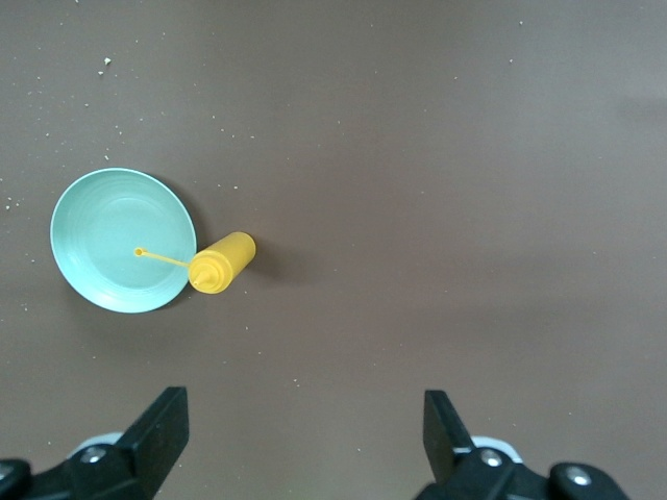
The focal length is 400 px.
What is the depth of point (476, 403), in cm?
60.5
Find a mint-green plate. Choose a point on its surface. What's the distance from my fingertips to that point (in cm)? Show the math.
Where the fingertips would meet: at (309, 398), depth ≈ 16.4 cm
Mint-green plate: at (115, 210), depth ≈ 54.9 cm
Forward = object depth - fingertip depth = 54.9 - 16.4 = 38.5 cm
Right of the fingertips ≈ -29.2 cm
Down from the fingertips ≈ -11.6 cm
Distance = √(forward² + right² + down²) = √(38.5² + (-29.2)² + (-11.6)²) = 49.7 cm
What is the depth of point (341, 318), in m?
0.582
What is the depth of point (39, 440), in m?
0.627
